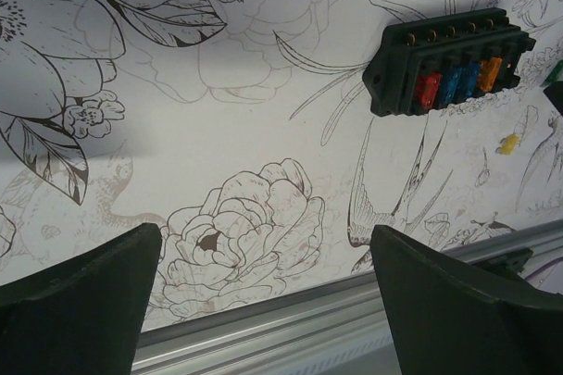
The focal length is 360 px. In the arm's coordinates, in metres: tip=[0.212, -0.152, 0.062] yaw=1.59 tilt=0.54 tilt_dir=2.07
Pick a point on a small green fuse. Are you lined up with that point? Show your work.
Small green fuse: pixel (551, 79)
Where the gripper would land: (204, 162)
Error right in the image ≈ 0.312 m
Error up in the image ≈ -0.008 m (measured parallel to the ground, though from here the point appears above the landing spot)
Image right, in the arm's axes = (cos(yaw), sin(yaw)) = (cos(1.59), sin(1.59)) = (-0.019, 1.000)
Image up, in the arm's axes = (-sin(yaw), cos(yaw)) = (-1.000, -0.019)
Move = error right × image right + error up × image up = 0.312 × (-0.019, 1.000) + (-0.008) × (-1.000, -0.019) = (0.002, 0.312) m
New position = tip + move = (0.212, -0.152) + (0.002, 0.312) = (0.214, 0.160) m
Distance to move = √(0.002² + 0.312²) = 0.312 m
Lined up (within 0.02 m)? 0.312 ≥ 0.02, so no
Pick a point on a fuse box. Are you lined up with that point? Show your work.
Fuse box: pixel (442, 61)
Where the gripper would land: (204, 162)
Error right in the image ≈ 0.127 m
Error up in the image ≈ 0.043 m
Image right, in the arm's axes = (cos(yaw), sin(yaw)) = (cos(1.59), sin(1.59)) = (-0.019, 1.000)
Image up, in the arm's axes = (-sin(yaw), cos(yaw)) = (-1.000, -0.019)
Move = error right × image right + error up × image up = 0.127 × (-0.019, 1.000) + 0.043 × (-1.000, -0.019) = (-0.045, 0.126) m
New position = tip + move = (0.212, -0.152) + (-0.045, 0.126) = (0.167, -0.026) m
Distance to move = √((-0.045)² + 0.126²) = 0.134 m
Lined up (within 0.02 m)? 0.134 ≥ 0.02, so no
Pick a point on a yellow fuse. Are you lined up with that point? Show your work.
Yellow fuse: pixel (489, 70)
Where the gripper would land: (204, 162)
Error right in the image ≈ 0.161 m
Error up in the image ≈ 0.034 m
Image right, in the arm's axes = (cos(yaw), sin(yaw)) = (cos(1.59), sin(1.59)) = (-0.019, 1.000)
Image up, in the arm's axes = (-sin(yaw), cos(yaw)) = (-1.000, -0.019)
Move = error right × image right + error up × image up = 0.161 × (-0.019, 1.000) + 0.034 × (-1.000, -0.019) = (-0.037, 0.160) m
New position = tip + move = (0.212, -0.152) + (-0.037, 0.160) = (0.175, 0.008) m
Distance to move = √((-0.037)² + 0.160²) = 0.164 m
Lined up (within 0.02 m)? 0.164 ≥ 0.02, so no
